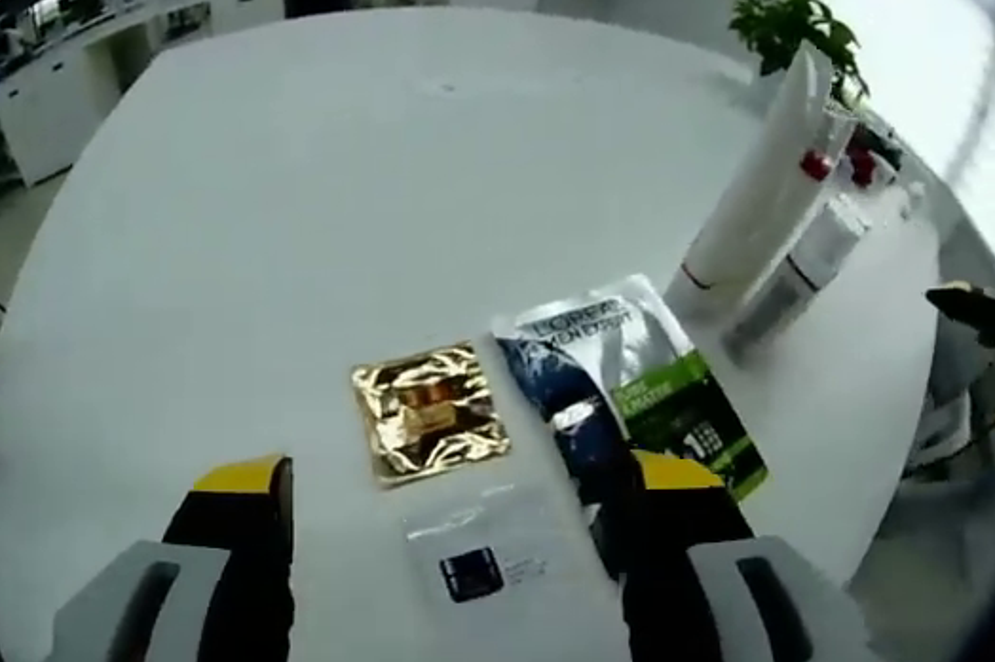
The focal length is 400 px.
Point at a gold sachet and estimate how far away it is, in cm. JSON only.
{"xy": [433, 423], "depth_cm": 18.2}
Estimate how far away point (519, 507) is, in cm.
15.8
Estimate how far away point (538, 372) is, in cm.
19.8
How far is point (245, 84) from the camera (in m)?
0.435
